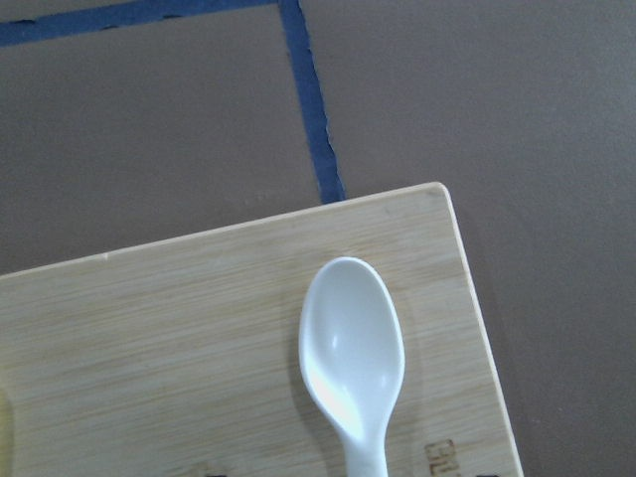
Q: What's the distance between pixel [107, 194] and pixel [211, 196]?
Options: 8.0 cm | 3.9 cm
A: 3.9 cm
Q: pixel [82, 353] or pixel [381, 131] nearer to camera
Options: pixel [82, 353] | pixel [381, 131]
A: pixel [82, 353]
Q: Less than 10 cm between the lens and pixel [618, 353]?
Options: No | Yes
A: No
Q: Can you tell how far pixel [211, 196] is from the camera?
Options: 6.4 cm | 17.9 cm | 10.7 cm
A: 17.9 cm
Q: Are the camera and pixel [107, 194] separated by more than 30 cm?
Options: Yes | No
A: No
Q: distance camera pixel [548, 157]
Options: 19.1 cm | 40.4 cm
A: 19.1 cm
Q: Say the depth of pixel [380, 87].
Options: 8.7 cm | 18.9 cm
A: 18.9 cm
